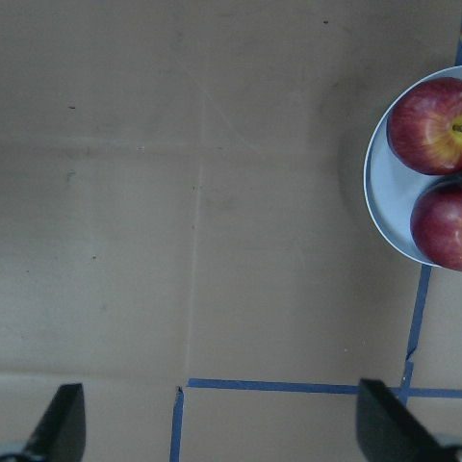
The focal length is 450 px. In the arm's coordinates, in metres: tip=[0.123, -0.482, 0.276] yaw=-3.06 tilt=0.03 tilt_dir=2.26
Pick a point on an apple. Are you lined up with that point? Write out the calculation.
Apple: at (438, 124)
Where the gripper would land: (192, 252)
Offset right in the picture ≈ 0.189 m
Offset up in the picture ≈ 0.110 m
Picture right, in the arm's axes = (cos(yaw), sin(yaw)) = (cos(-3.06), sin(-3.06)) = (-0.997, -0.082)
Picture up, in the arm's axes = (-sin(yaw), cos(yaw)) = (0.082, -0.997)
Move = offset right · picture right + offset up · picture up = 0.189 · (-0.997, -0.082) + 0.110 · (0.082, -0.997) = (-0.179, -0.125) m
Target = tip + move = (0.123, -0.482) + (-0.179, -0.125) = (-0.056, -0.607) m
Distance to move = √((-0.179)² + (-0.125)²) = 0.218 m
Lined up (within 0.02 m)? 0.218 ≥ 0.02, so no
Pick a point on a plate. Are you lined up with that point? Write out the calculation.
Plate: at (393, 187)
Where the gripper would land: (192, 252)
Offset right in the picture ≈ 0.188 m
Offset up in the picture ≈ 0.059 m
Picture right, in the arm's axes = (cos(yaw), sin(yaw)) = (cos(-3.06), sin(-3.06)) = (-0.997, -0.082)
Picture up, in the arm's axes = (-sin(yaw), cos(yaw)) = (0.082, -0.997)
Move = offset right · picture right + offset up · picture up = 0.188 · (-0.997, -0.082) + 0.059 · (0.082, -0.997) = (-0.183, -0.074) m
Target = tip + move = (0.123, -0.482) + (-0.183, -0.074) = (-0.060, -0.556) m
Distance to move = √((-0.183)² + (-0.074)²) = 0.197 m
Lined up (within 0.02 m)? 0.197 ≥ 0.02, so no
